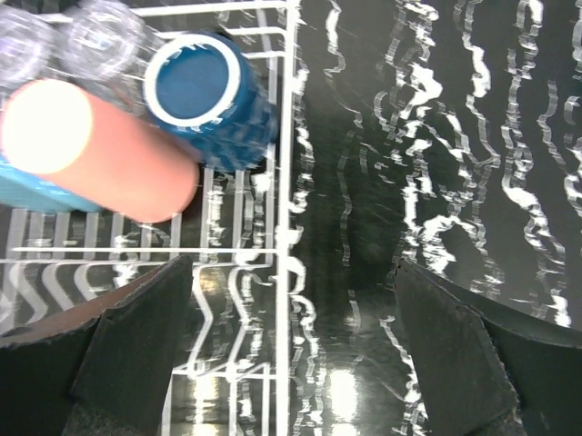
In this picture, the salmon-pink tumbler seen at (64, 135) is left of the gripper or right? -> left
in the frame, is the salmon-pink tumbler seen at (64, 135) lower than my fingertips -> no
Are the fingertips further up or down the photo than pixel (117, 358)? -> up
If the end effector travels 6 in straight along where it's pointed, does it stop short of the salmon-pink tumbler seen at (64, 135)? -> no
